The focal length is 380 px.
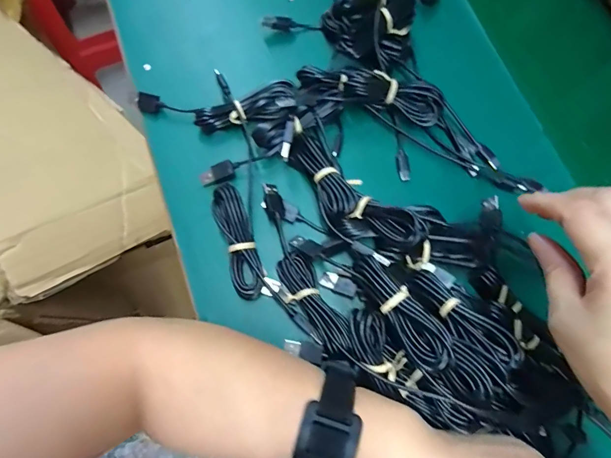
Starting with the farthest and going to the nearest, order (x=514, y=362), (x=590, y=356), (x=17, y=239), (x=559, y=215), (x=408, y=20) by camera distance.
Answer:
(x=408, y=20) → (x=17, y=239) → (x=514, y=362) → (x=559, y=215) → (x=590, y=356)

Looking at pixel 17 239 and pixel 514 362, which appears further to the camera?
pixel 17 239

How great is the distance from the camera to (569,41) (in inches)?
17.81

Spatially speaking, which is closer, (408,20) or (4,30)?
(408,20)

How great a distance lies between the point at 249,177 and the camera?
13.03 inches

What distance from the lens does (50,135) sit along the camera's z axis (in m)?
0.374

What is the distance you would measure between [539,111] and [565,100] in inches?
1.32

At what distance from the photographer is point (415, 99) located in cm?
32.8

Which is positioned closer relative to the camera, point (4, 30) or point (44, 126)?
point (44, 126)

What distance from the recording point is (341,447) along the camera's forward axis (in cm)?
21.7

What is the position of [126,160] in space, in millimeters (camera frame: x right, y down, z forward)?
(-192, -74, 404)

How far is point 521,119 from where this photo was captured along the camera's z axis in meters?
0.422

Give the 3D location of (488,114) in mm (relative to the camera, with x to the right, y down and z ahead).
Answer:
(208, -130, 426)

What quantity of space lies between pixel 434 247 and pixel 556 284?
0.102 meters

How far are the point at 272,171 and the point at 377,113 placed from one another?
0.108 meters

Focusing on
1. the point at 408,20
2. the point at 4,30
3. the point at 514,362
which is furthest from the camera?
the point at 4,30

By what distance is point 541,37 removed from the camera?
47.5cm

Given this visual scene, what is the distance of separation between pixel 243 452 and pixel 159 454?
0.185 m

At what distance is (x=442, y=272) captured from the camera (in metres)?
0.302

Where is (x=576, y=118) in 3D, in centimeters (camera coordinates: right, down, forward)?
(33.8, -13.8, 47.0)

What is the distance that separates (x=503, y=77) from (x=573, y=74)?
0.380 feet

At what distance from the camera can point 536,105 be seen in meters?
0.509
